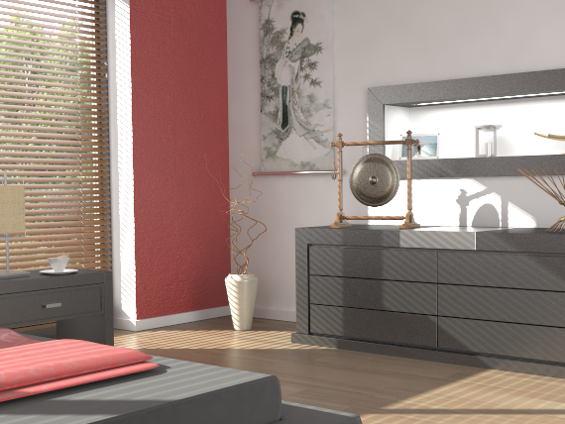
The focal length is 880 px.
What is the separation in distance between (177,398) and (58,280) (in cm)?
208

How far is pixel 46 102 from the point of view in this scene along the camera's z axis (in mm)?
4837

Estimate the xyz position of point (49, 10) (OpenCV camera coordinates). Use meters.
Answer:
(-1.29, -1.12, 4.91)

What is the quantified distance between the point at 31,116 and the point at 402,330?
228cm

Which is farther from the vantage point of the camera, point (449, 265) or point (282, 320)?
point (282, 320)

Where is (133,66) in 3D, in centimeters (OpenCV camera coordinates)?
(-86, -83, 507)

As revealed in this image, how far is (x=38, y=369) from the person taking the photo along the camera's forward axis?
2.26 metres

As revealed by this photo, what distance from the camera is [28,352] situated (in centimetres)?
248

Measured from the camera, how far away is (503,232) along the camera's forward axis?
3890 mm

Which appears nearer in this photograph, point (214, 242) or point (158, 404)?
point (158, 404)

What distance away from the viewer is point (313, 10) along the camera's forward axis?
5173 mm

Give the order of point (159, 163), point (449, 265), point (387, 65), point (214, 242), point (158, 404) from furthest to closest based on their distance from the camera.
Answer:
point (214, 242) > point (159, 163) > point (387, 65) > point (449, 265) > point (158, 404)

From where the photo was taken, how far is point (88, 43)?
5.12m

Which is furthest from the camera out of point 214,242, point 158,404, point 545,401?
point 214,242

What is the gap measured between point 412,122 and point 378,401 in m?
2.18

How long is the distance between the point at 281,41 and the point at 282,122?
49 cm

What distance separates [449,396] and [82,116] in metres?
2.74

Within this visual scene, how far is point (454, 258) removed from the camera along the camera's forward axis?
13.1ft

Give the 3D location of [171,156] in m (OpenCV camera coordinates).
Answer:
(-0.66, -0.34, 5.30)

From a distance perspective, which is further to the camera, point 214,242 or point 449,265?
point 214,242

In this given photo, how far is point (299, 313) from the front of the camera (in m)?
4.61

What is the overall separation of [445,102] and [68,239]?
2.25m

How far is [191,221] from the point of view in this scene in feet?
17.8
